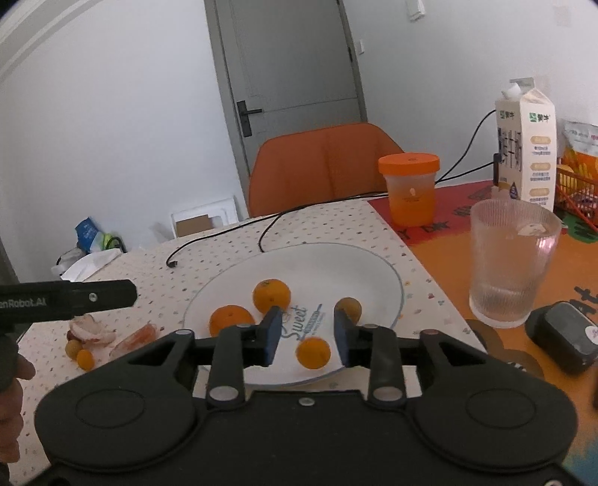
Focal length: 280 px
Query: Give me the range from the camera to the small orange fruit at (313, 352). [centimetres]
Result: 16.2
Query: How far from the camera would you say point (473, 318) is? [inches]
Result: 8.7
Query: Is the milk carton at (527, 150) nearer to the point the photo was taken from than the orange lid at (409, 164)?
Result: yes
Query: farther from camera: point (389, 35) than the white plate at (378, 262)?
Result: yes
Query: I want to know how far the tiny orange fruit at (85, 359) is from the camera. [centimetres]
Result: 22.6
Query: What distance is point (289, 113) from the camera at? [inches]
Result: 61.9
